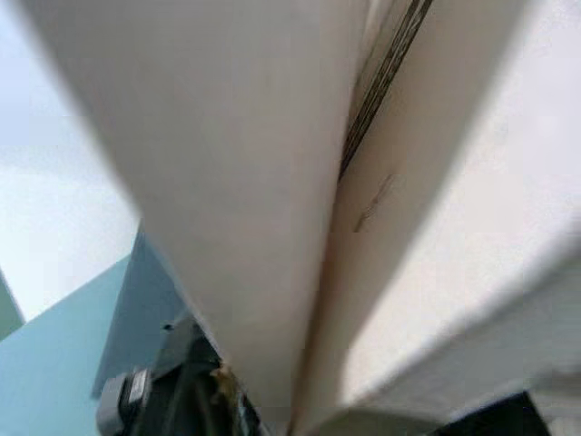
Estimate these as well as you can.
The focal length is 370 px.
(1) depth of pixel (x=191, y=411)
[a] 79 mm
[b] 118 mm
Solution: a
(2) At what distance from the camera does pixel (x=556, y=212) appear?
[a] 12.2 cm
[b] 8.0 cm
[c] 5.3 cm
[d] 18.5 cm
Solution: c
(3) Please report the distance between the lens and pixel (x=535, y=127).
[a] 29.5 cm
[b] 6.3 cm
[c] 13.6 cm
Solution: b
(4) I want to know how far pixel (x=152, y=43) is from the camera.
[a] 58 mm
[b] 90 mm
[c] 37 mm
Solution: b
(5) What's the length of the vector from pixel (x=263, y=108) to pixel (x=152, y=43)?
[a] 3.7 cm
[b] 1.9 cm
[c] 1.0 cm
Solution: a
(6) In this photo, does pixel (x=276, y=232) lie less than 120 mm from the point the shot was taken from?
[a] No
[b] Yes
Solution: b
